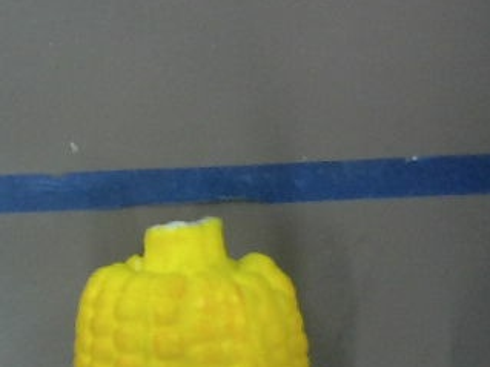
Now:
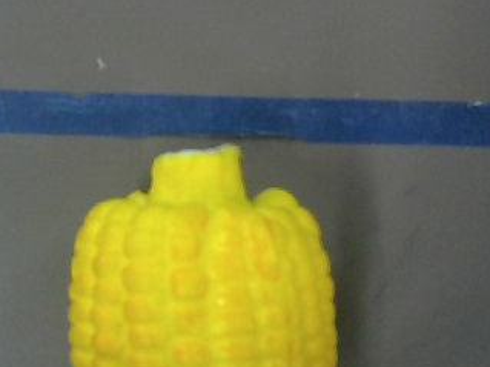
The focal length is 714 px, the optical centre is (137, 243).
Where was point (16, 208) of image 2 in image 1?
[7, 279]
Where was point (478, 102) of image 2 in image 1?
[414, 157]
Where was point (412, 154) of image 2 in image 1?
[359, 207]
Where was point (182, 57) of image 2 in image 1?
[146, 135]
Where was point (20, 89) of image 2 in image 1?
[5, 174]
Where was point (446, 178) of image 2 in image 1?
[391, 227]
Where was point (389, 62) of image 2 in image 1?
[331, 126]
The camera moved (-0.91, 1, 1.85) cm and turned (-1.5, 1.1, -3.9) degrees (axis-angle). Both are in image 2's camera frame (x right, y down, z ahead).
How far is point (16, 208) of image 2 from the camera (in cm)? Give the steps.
Match in image 1: (7, 279)
Lens distortion: small
With the camera's turn undone = (7, 279) rotated by (1.5, -1.1, 3.9) degrees = (-9, 251)
Disparity in y = 251 − 208 = 43 px
Pixels from centre = 251 − 243 = 8 px
Depth = (focal length × move down − pixels from centre × move ahead) ÷ disparity = (714 × 1 − 8 × 1.85) ÷ 43 = (714 − 14.8) ÷ 43 = 699.2 ÷ 43 = 16.3 cm
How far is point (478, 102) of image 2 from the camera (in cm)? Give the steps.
Match in image 1: (414, 157)
Lens distortion: small
With the camera's turn undone = (414, 157) rotated by (1.5, -1.1, 3.9) degrees = (405, 157)
Disparity in x = 405 − 478 = -73 px
Pixels from centre = 405 − 137 = 268 px
Depth = (focal length × move right − pixels from centre × move ahead) ÷ disparity = (714 × (-0.91) − 268 × 1.85) ÷ (-73) = (-649.74 − 495.8) ÷ (-73) = -1145.54 ÷ (-73) = 15.7 cm
